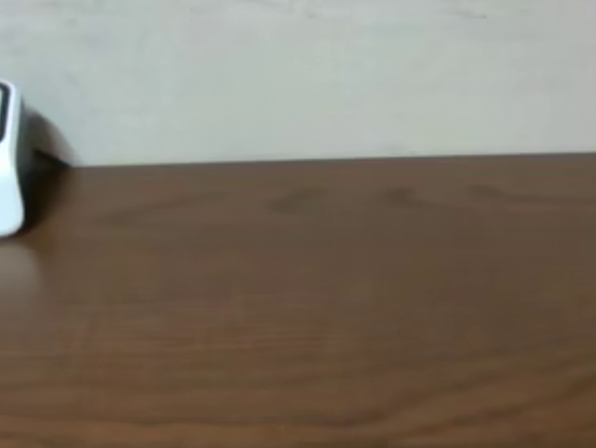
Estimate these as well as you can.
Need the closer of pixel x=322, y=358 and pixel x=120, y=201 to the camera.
Pixel x=322, y=358, by the look of it.
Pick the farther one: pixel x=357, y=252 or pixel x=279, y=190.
Pixel x=279, y=190.
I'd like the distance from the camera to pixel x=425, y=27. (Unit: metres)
0.544 m, roughly.
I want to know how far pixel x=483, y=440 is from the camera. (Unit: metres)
0.309 m, roughly.
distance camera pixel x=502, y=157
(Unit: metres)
0.591 m from the camera.
